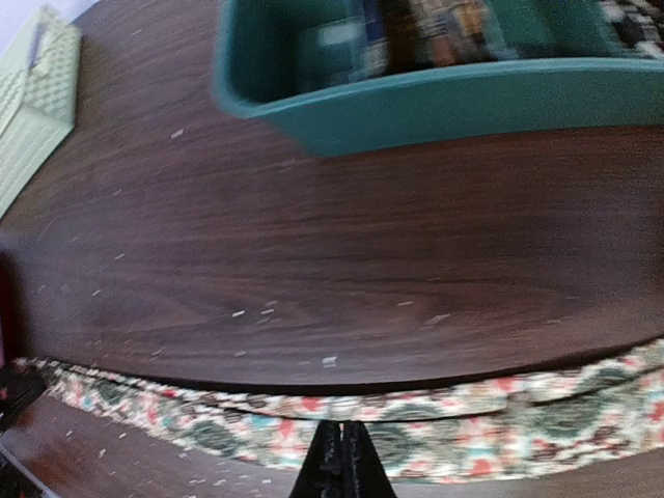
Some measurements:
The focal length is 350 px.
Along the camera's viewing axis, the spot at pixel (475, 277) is 18.0 centimetres out.
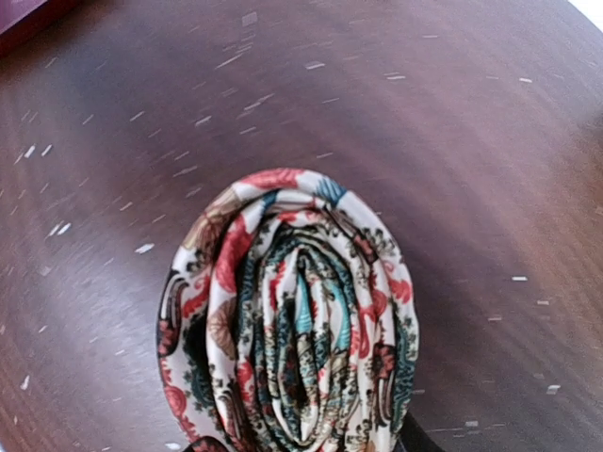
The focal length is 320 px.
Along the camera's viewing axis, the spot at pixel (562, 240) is 14.5 centimetres out.
